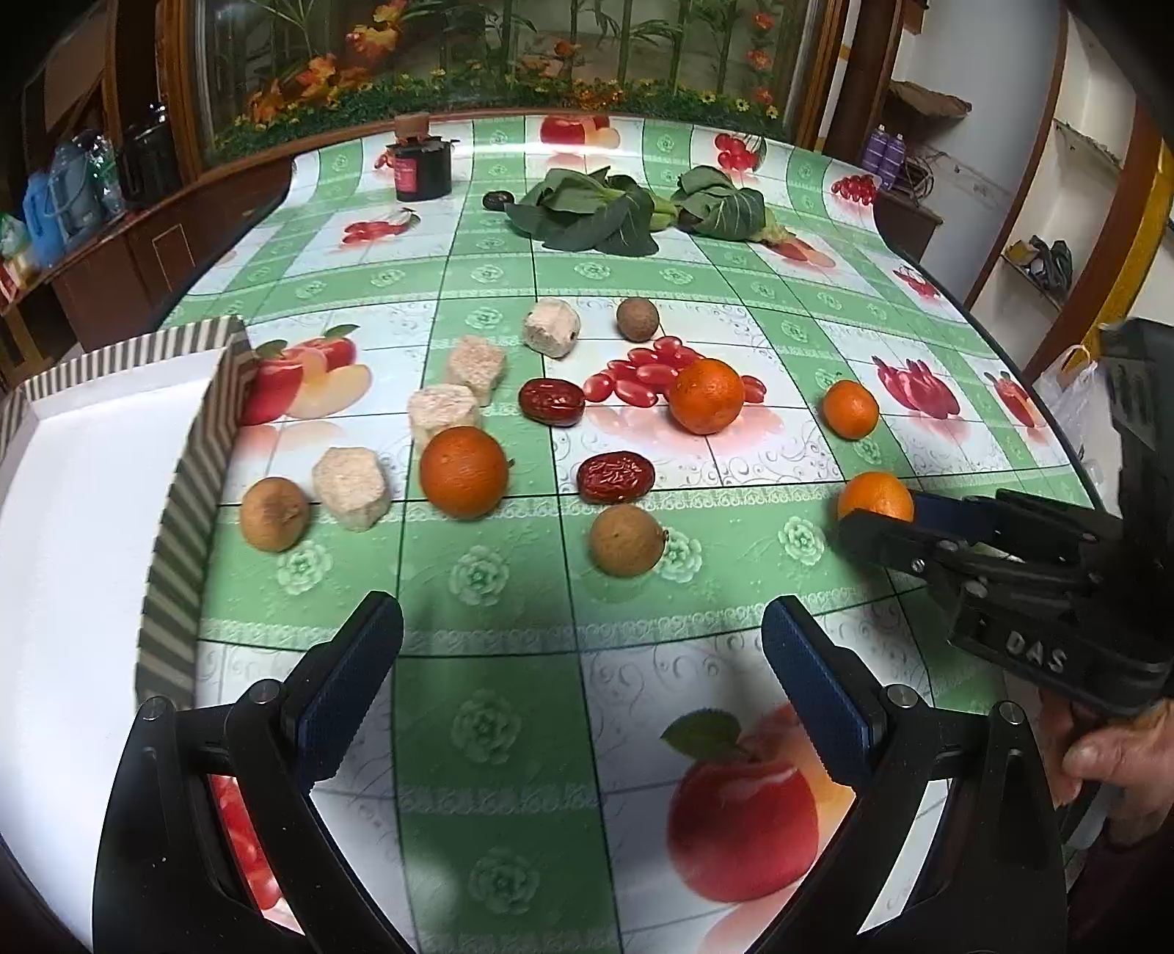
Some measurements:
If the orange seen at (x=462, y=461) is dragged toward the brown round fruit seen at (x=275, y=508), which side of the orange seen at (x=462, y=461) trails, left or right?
Right
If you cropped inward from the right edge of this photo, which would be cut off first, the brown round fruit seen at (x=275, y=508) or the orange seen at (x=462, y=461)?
The orange
